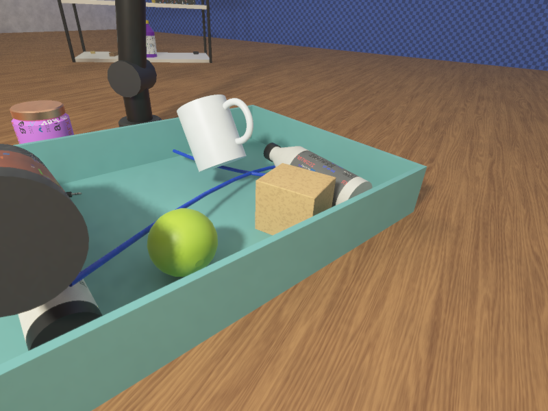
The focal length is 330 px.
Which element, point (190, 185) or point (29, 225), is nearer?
point (29, 225)

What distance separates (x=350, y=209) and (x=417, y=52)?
2.338m

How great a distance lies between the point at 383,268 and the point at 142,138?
453 millimetres

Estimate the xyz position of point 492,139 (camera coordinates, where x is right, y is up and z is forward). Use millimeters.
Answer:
(542, 164, 829)

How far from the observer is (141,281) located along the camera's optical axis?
35.6 cm

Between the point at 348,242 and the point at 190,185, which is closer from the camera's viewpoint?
the point at 348,242

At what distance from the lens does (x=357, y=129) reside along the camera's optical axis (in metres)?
0.851

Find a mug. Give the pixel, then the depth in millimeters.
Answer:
[214, 130], 480 millimeters

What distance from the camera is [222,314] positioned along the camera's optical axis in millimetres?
301

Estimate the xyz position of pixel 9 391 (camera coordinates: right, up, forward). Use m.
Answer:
(-0.155, -0.109, 0.197)

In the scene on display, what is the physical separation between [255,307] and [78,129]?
0.672 meters

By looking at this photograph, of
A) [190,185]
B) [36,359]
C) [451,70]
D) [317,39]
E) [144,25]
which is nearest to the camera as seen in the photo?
[36,359]

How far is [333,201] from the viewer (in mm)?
456

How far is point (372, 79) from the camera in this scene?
4.909 ft

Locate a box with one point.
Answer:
(290, 197)

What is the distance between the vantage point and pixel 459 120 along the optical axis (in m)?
0.962

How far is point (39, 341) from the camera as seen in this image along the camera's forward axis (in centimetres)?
24.4

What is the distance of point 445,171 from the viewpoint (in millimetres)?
647

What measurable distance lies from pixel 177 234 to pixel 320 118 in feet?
2.273
